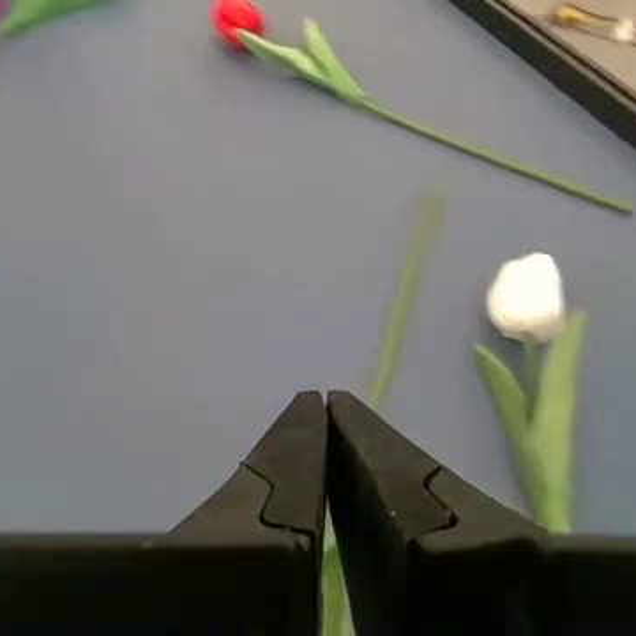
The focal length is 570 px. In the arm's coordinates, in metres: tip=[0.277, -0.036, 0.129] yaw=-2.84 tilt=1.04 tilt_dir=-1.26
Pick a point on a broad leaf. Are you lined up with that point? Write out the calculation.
Broad leaf: pixel (274, 53)
Where the gripper would land if lowered straight down: (305, 592)
Gap right in the picture ≈ -0.012 m
Gap up in the picture ≈ 0.357 m
Picture right, in the arm's axes = (cos(yaw), sin(yaw)) = (cos(-2.84), sin(-2.84)) = (-0.955, -0.297)
Picture up, in the arm's axes = (-sin(yaw), cos(yaw)) = (0.297, -0.955)
Move = gap right × picture right + gap up × picture up = -0.012 × (-0.955, -0.297) + 0.357 × (0.297, -0.955) = (0.117, -0.337) m
Target = tip + move = (0.277, -0.036) + (0.117, -0.337) = (0.394, -0.373) m
Distance to move = √(0.117² + (-0.337)²) = 0.357 m
Lined up (within 0.02 m)? 0.357 ≥ 0.02, so no
